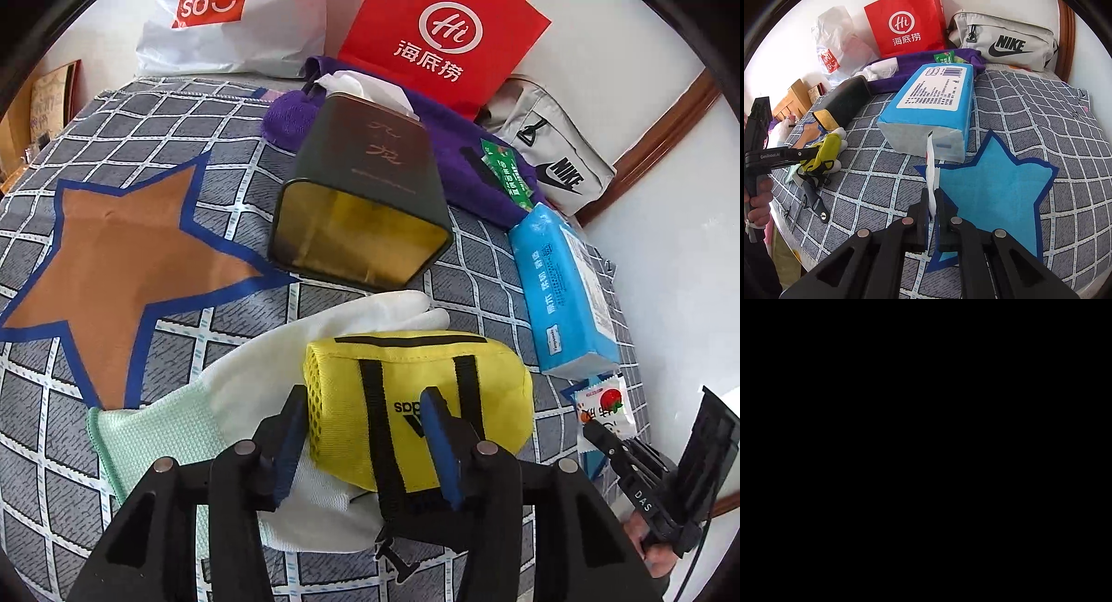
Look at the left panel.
The dark tin tissue box @ (365,194) lies at roughly 11 cm from the camera.
Along the camera's viewing axis, the purple towel @ (462,153) is 32 cm out.
From the lens, the green packet @ (508,175) is about 30 cm away.
Weighing the spot at (477,469) against the spot at (133,324) for camera distance, the nearer is the spot at (477,469).
As far as I can tell, the spot at (322,498) is 10 cm from the camera.
The segment joining the green packet @ (508,175) and the dark tin tissue box @ (365,194) has a length of 31 cm.
The distance between the camera and the spot at (594,314) comes out to 18 cm.
The straight-line distance between the spot at (334,399) and the purple towel @ (462,153) is 37 cm.
